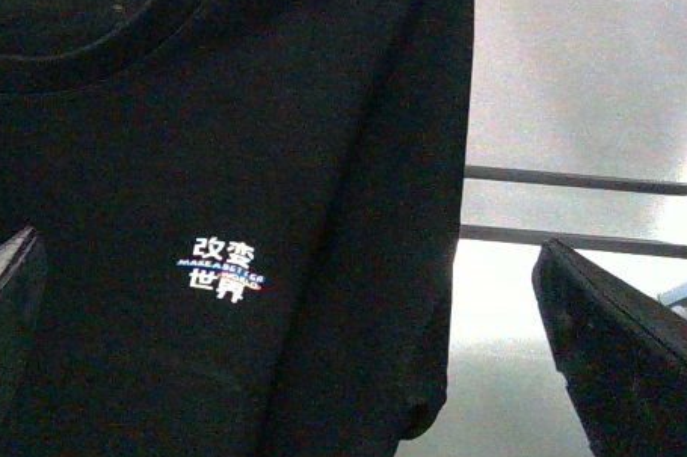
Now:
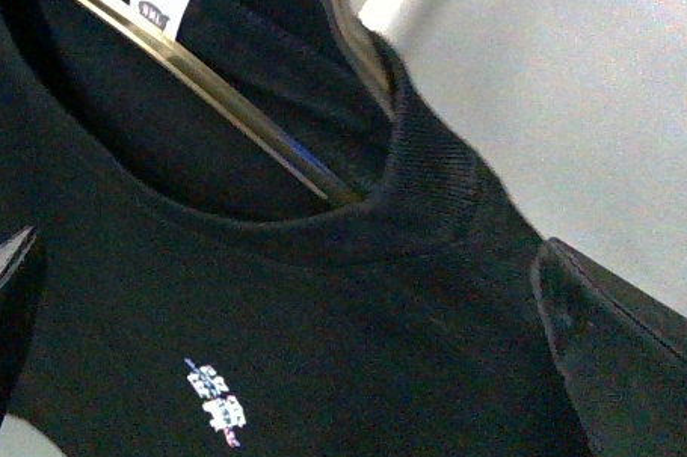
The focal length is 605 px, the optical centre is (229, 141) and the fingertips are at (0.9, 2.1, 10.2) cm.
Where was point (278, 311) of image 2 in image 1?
[211, 87]
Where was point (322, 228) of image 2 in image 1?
out of view
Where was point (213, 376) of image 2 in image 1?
[207, 245]
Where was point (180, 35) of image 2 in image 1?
out of view
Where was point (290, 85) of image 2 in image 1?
out of view
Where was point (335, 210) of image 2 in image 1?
out of view
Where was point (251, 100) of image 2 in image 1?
out of view
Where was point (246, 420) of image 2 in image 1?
[256, 254]
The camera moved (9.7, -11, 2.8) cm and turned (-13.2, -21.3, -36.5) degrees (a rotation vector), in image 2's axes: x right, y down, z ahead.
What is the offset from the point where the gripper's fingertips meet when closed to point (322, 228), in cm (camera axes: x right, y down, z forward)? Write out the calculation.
Match in image 1: out of view, so can't triangulate
Depth by eye ≈ 15.4 cm
Right of the camera = (x − centre x) × depth / focal length = (322 − 229) × 15.4 / 605 = 2.4 cm
Down from the camera = (y − centre y) × depth / focal length = (228 − 141) × 15.4 / 605 = 2.2 cm
Offset = (right, down, depth) − fingertips = (2.4, 2.2, 15.4) − (0.9, 2.1, 10.2) = (1.5, 0.1, 5.2) cm
Would the fingertips close on that exact spot? no
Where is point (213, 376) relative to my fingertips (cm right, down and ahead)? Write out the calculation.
Match in image 1: (207, 245)
Lens distortion: small
Corrected for the turn = (207, 245) rotated by (13.2, 21.3, 36.5) degrees = (407, 151)
Parallax in y = 151 − 376 = -225 px
Pixels from centre = 151 − 141 = 10 px
Depth = (focal length × move down − pixels from centre × move ahead) / parallax = (605 × (-11) − 10 × 2.8) / (-225) = (-6655 − 28) / (-225) = -6683 / (-225) = 29.7 cm
Right of the camera = (x − centre x) × depth / focal length = (213 − 229) × 29.7 / 605 = -0.8 cm
Down from the camera = (y − centre y) × depth / focal length = (376 − 141) × 29.7 / 605 = 11.5 cm
Offset = (right, down, depth) − fingertips = (-0.8, 11.5, 29.7) − (0.9, 2.1, 10.2) = (-1.7, 9.4, 19.5) cm
Would the fingertips close on that exact spot? no
